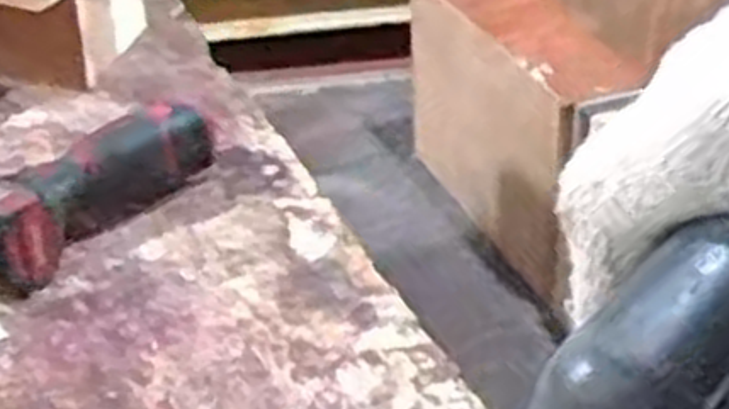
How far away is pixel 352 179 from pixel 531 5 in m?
0.47

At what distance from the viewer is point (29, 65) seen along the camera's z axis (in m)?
1.00

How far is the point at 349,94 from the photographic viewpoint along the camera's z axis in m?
2.25

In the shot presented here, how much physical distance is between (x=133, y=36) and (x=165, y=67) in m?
0.04

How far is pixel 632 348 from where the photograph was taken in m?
0.25

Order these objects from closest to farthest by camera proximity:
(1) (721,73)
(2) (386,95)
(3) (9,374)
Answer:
(1) (721,73), (3) (9,374), (2) (386,95)

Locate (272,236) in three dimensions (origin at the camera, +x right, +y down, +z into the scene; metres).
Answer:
(-0.057, 0.020, 0.751)

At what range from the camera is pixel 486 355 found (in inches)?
68.69

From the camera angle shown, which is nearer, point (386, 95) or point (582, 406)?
point (582, 406)

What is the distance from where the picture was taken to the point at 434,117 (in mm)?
1864

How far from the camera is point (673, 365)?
0.818 ft

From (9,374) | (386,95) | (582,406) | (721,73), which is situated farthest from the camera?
(386,95)

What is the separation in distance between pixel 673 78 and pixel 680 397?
0.09 metres

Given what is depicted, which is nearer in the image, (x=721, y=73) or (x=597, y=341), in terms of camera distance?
(x=597, y=341)

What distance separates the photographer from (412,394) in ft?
2.09

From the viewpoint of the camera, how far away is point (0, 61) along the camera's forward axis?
0.99 meters

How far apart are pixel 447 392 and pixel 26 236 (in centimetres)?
25.0

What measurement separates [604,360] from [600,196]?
0.06 metres

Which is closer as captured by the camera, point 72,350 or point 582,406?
point 582,406

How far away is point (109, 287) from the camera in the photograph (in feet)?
2.34

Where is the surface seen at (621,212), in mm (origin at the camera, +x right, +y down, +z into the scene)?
(61, 2, 288)

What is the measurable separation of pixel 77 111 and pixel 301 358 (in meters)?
0.32

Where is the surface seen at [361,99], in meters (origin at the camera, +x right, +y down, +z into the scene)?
(-0.007, -0.197, 2.244)
